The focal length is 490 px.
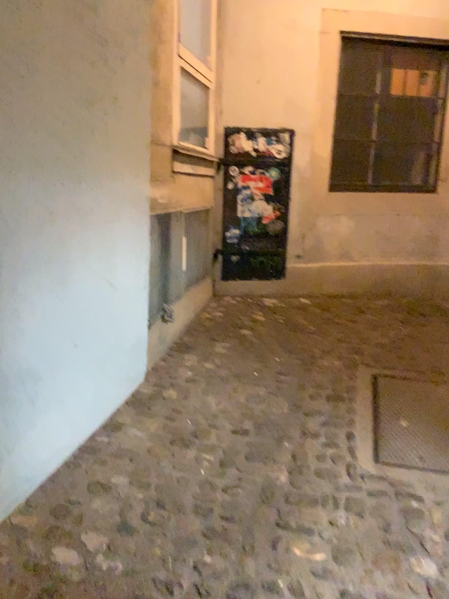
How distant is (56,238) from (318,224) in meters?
2.88

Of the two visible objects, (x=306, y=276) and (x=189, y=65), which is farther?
(x=306, y=276)

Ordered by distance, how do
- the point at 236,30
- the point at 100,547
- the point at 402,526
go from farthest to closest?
the point at 236,30, the point at 402,526, the point at 100,547

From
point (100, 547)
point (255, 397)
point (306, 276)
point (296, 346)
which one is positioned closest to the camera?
point (100, 547)

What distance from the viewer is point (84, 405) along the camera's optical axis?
210 cm

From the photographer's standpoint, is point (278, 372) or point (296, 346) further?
point (296, 346)

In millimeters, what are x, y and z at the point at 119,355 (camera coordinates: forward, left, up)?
(2379, 501, -302)

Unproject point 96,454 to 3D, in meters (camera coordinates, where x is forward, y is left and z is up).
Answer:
(2.10, 0.54, -0.68)

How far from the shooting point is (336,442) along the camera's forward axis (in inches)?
89.4

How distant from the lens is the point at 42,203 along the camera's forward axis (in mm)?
1725

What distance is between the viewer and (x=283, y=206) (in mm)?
4207

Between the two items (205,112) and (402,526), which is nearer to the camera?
(402,526)

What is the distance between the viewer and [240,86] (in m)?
3.94

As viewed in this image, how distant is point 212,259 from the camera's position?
13.4 ft

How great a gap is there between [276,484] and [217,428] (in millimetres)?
466

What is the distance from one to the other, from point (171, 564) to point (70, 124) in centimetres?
156

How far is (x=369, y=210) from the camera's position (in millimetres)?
4344

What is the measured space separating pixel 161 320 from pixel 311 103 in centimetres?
232

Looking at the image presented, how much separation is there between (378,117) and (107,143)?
305 centimetres

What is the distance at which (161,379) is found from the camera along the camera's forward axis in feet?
9.15

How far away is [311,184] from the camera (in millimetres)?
4199

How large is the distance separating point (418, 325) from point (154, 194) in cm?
242

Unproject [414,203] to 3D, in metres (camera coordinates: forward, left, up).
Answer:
(4.42, -1.70, 0.80)
